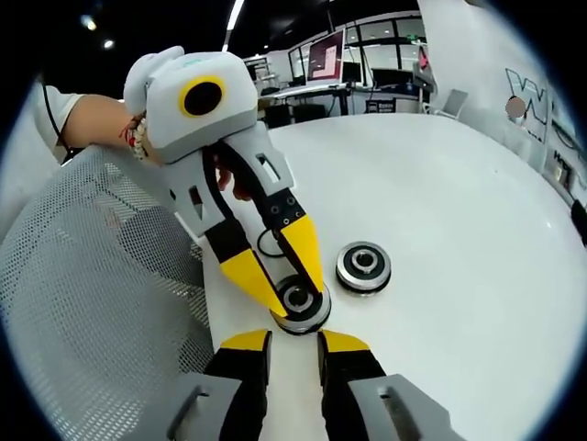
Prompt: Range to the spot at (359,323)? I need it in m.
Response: Its depth is about 0.121 m.

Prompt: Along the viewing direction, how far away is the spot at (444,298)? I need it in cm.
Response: The spot at (444,298) sits about 11.8 cm away.

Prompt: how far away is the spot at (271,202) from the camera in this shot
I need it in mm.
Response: The camera is 122 mm from the spot at (271,202).

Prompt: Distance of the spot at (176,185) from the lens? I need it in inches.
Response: It's about 4.1 in away.

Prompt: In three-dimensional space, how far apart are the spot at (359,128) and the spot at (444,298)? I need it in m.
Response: Looks like 0.464 m.

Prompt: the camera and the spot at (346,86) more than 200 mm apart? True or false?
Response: True.

